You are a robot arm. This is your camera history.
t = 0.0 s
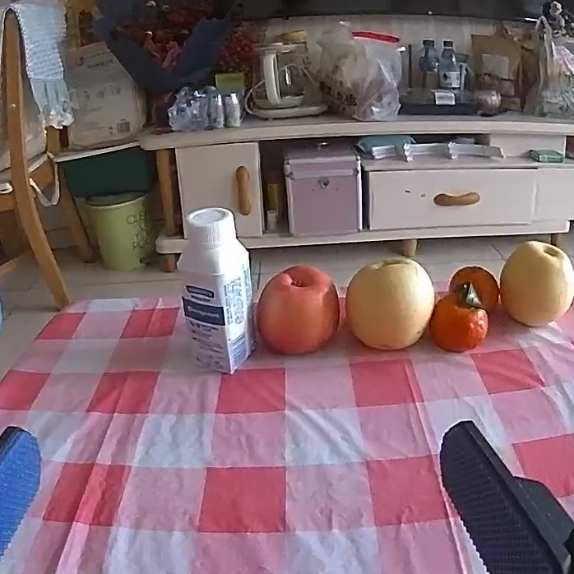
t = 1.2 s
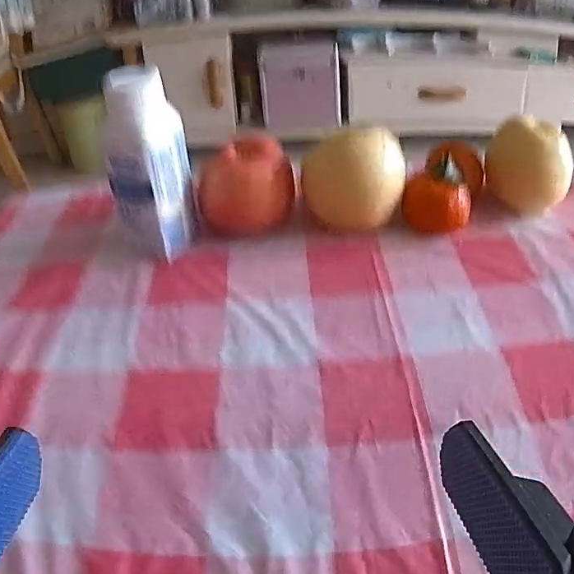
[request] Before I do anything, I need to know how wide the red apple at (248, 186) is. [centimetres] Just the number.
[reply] 7.9
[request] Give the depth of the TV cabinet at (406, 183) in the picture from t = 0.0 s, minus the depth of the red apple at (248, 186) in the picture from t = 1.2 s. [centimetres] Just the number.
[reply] 103.2
